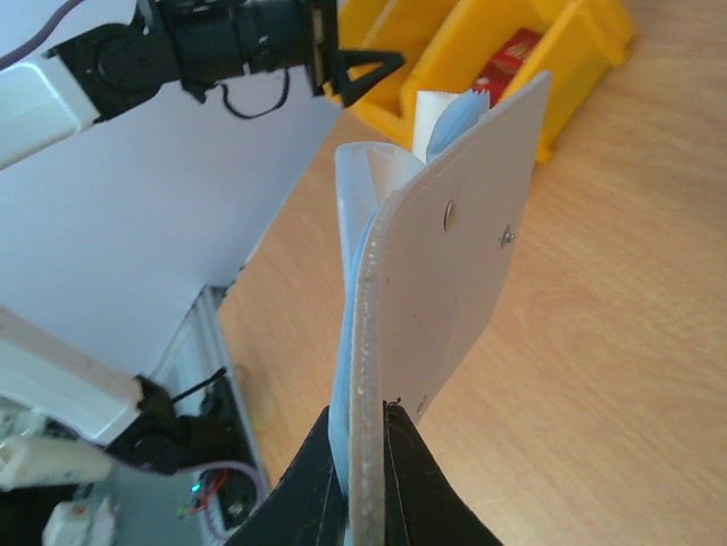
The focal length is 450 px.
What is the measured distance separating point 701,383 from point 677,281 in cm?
6.1

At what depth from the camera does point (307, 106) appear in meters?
0.701

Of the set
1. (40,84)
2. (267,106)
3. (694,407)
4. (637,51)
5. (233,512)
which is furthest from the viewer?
(267,106)

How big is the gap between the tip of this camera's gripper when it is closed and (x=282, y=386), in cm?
46.1

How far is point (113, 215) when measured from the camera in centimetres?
66.6

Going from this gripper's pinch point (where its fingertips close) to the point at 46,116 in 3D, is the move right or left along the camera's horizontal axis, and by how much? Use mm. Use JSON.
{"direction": "left", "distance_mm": 232}

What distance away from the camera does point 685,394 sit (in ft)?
0.816

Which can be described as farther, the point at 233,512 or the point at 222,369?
the point at 222,369

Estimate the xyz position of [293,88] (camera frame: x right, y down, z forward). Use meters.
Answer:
(-0.102, -0.278, 0.682)

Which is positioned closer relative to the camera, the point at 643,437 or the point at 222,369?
the point at 643,437

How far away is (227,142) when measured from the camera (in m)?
0.680

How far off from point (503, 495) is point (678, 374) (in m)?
0.136

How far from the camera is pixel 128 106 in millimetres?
344

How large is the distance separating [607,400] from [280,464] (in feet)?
1.152

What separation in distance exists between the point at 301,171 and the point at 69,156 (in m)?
0.333

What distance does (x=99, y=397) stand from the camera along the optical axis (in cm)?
43.5

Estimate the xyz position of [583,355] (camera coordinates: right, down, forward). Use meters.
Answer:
(0.148, 0.057, 0.296)

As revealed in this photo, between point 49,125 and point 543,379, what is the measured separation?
0.403m

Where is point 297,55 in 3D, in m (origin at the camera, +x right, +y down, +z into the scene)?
(-0.055, -0.185, 0.383)

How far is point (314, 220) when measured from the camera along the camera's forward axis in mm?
604

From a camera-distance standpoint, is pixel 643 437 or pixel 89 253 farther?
pixel 89 253

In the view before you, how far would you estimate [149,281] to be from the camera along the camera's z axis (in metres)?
0.748

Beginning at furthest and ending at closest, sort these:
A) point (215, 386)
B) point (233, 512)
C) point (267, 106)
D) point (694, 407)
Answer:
point (267, 106) → point (215, 386) → point (233, 512) → point (694, 407)

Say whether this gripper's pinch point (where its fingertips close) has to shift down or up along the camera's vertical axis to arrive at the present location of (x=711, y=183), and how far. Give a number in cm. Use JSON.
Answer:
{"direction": "up", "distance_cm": 8.7}

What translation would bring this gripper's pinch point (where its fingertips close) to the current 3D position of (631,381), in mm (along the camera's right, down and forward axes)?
(165, 34, 175)

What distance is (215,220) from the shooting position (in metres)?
0.739

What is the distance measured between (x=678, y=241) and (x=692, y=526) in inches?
6.27
